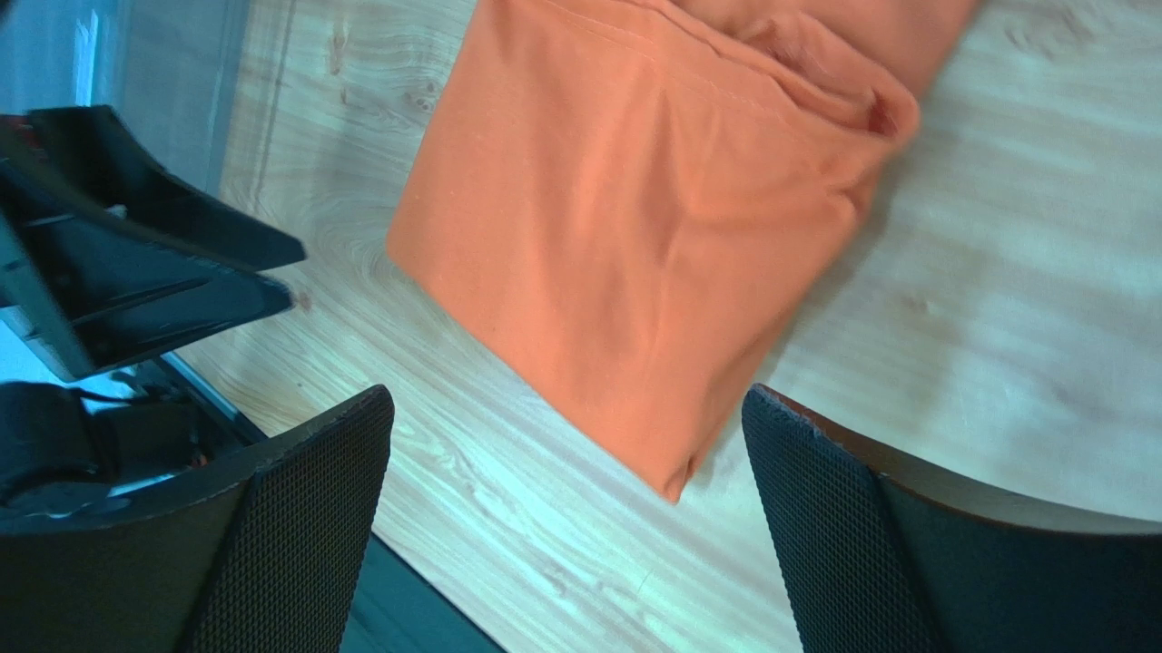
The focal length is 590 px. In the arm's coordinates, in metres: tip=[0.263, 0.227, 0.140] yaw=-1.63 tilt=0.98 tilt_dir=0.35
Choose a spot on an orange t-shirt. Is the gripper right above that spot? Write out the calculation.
Orange t-shirt: at (654, 232)
Spot straight below the gripper: (696, 363)
Offset right in the image ≈ -0.020 m
Offset up in the image ≈ 0.054 m
Image right, in the arm's axes = (cos(yaw), sin(yaw)) = (cos(-1.63), sin(-1.63)) = (-0.059, -0.998)
Image up, in the arm's axes = (-sin(yaw), cos(yaw)) = (0.998, -0.059)
Move = offset right · image right + offset up · image up = -0.020 · (-0.059, -0.998) + 0.054 · (0.998, -0.059) = (0.055, 0.017) m
Target = tip + move = (0.263, 0.227) + (0.055, 0.017) = (0.318, 0.244) m
Length of the move = √(0.055² + 0.017²) = 0.058 m
Lined up (within 0.02 m)? 0.058 ≥ 0.02, so no
